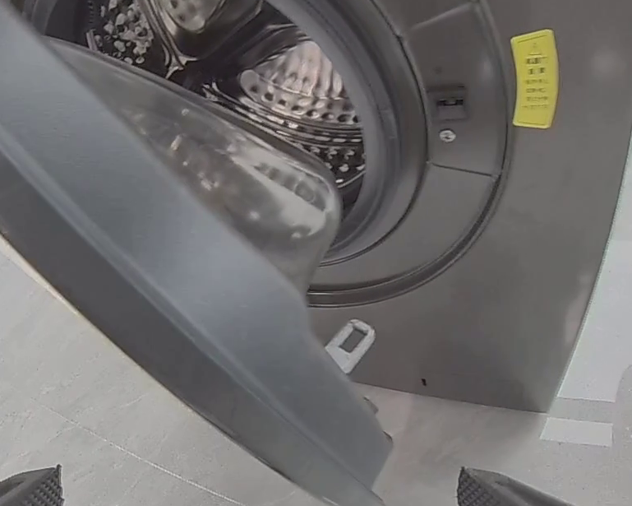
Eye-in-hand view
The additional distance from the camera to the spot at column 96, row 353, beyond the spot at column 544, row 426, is 34.6 centimeters.
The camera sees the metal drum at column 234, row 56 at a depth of 58.1 centimeters.
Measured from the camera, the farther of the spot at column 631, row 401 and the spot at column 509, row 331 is the spot at column 631, row 401.
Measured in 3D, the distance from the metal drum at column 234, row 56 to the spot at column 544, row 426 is 65.8 centimeters.
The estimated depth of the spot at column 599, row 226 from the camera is 25.2 centimeters.
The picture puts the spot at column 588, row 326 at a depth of 57.1 centimeters.
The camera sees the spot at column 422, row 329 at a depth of 42.9 centimeters.
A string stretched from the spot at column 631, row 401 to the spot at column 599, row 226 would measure 39.1 centimeters.
